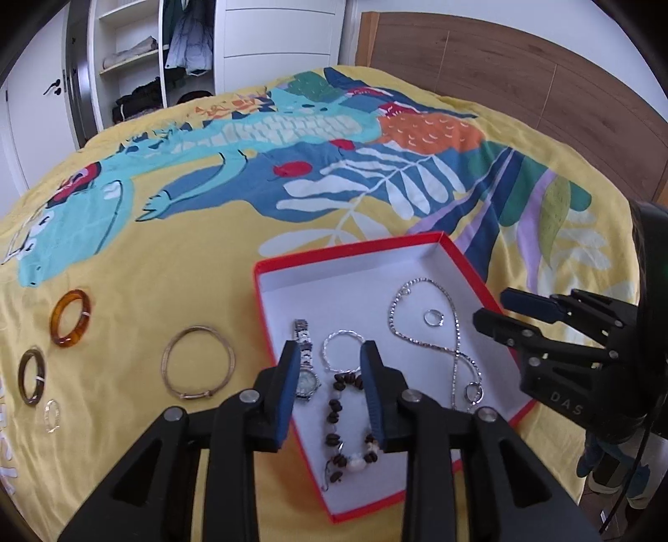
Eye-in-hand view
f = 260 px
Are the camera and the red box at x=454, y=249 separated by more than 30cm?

no

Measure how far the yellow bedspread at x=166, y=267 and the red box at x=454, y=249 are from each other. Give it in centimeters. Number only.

31.6

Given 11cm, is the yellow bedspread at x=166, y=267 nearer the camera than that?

no

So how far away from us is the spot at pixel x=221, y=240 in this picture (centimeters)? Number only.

26.9

